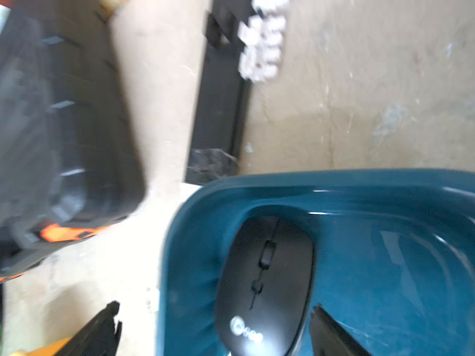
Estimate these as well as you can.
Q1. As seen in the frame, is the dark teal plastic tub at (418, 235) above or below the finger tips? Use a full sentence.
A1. The dark teal plastic tub at (418, 235) appears above the finger tips in the frame.

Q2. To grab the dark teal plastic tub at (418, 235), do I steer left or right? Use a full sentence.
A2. Aligning the TCP with the dark teal plastic tub at (418, 235) requires a shift to the right.

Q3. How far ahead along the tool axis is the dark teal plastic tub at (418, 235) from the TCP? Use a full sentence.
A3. In the gripper's forward direction, the gap from the tips to the dark teal plastic tub at (418, 235) measures 0.036 m.

